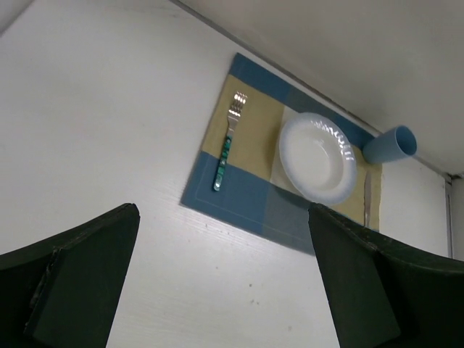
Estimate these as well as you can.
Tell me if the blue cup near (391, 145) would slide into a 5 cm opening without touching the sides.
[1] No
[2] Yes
[1]
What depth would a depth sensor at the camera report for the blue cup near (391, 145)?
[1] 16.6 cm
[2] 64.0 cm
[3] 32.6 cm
[2]
